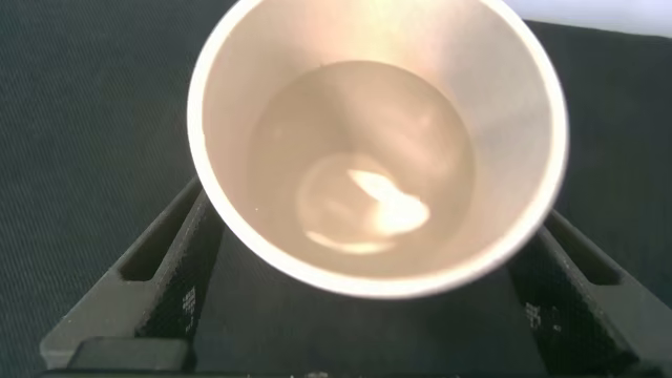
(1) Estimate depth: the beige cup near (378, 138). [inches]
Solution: 5.1
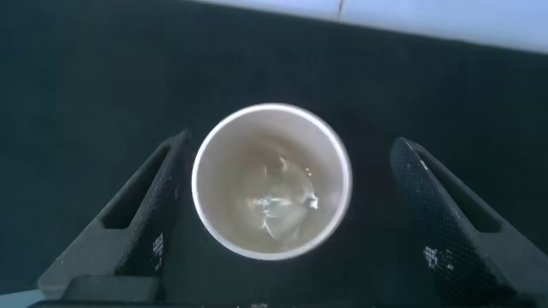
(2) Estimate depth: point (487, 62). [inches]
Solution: 11.0
